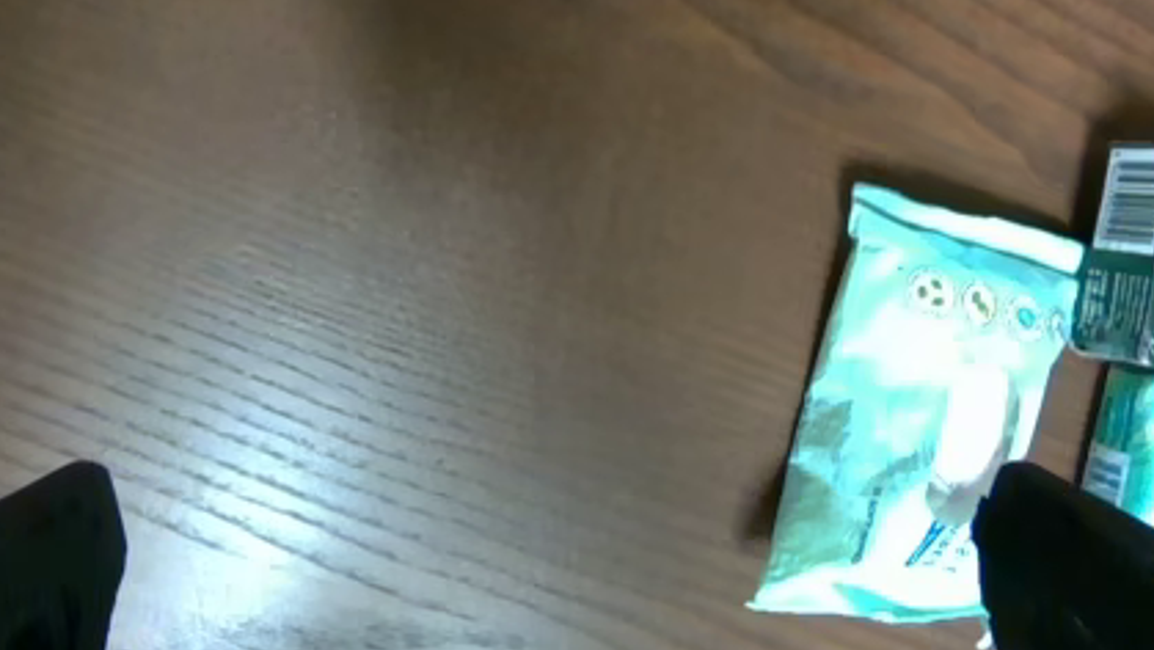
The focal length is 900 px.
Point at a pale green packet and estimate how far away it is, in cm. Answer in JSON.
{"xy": [954, 307], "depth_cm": 24.5}
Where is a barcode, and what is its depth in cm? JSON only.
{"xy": [1136, 185], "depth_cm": 26.0}
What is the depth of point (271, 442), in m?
0.25
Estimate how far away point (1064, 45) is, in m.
0.28
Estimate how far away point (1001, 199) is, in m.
0.28
